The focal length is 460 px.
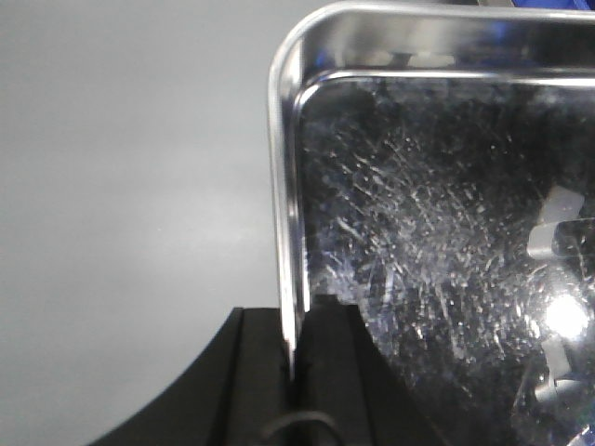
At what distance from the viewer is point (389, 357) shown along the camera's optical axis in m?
0.15

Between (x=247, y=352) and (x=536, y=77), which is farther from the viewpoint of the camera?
(x=536, y=77)

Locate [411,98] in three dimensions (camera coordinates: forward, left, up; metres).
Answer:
(0.173, -0.046, 0.039)

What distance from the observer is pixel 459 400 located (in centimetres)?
15.3

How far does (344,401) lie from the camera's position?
0.247 feet

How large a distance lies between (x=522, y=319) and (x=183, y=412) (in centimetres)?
13.4

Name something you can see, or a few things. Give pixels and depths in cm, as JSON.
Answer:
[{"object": "silver tray", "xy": [437, 232], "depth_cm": 16.5}]

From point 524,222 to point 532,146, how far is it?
0.03 metres

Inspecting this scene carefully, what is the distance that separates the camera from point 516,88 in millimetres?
181

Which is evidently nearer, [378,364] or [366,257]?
[378,364]

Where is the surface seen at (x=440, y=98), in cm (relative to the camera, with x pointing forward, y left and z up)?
(17.5, -5.8, 3.9)

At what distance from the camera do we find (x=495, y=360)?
0.15m

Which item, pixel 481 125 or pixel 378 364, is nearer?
pixel 378 364

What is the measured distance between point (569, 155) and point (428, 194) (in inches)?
2.56

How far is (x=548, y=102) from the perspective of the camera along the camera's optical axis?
0.603 feet

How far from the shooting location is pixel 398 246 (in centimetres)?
16.0

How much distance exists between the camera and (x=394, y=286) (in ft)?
0.51

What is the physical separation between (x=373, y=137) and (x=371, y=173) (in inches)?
0.52
